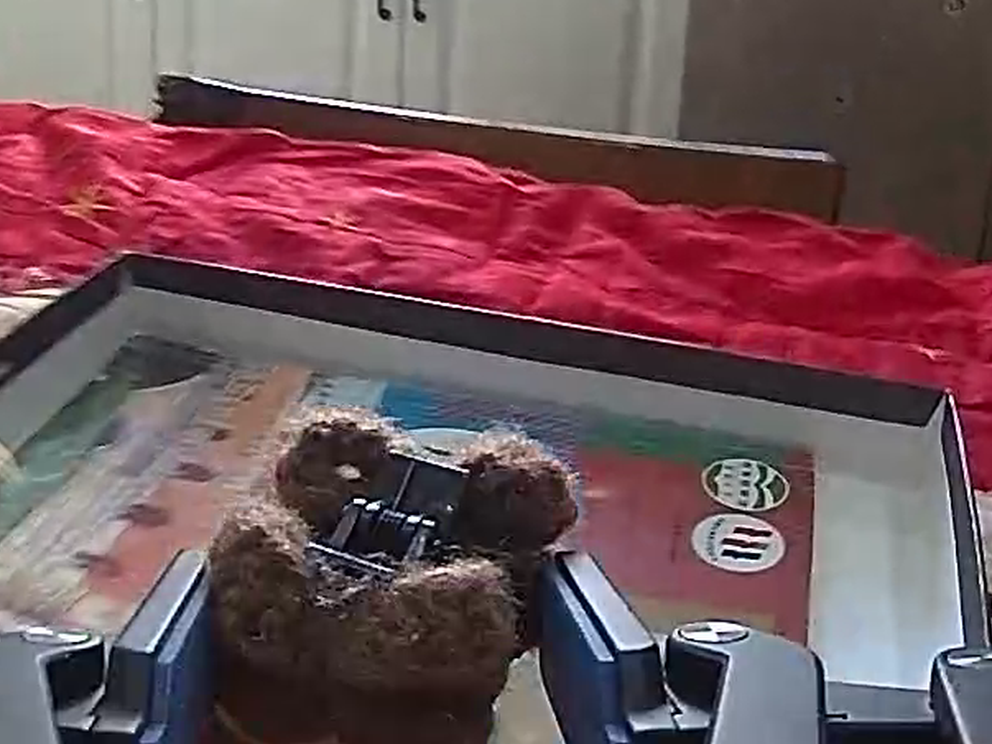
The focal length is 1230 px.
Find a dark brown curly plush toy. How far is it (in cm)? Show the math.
Location: (380, 675)
Edge pixels: (221, 528), (519, 647)
Apparent size = √((519 − 221)² + (647 − 528)²) = 321 px
Real size ≈ 3.5 cm
Depth = focal length × real size ÷ apparent size = 1230 × 3.5 ÷ 321 = 13.4 cm
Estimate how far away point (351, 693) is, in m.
0.126
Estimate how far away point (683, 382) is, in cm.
42.3
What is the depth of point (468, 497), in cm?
14.5
